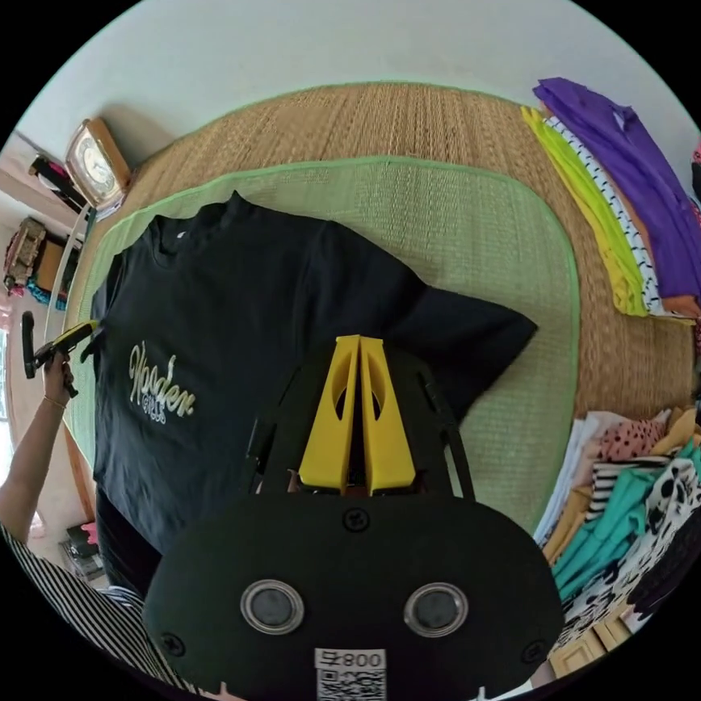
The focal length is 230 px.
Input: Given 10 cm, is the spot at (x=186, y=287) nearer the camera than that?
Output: No
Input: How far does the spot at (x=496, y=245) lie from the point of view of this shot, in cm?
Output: 19.1 cm
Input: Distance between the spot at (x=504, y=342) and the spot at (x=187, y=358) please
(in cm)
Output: 35.5 cm
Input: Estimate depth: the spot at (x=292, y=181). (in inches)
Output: 9.8 in
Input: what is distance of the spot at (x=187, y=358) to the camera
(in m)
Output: 0.248 m
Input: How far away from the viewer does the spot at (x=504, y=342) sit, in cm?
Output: 17.5 cm
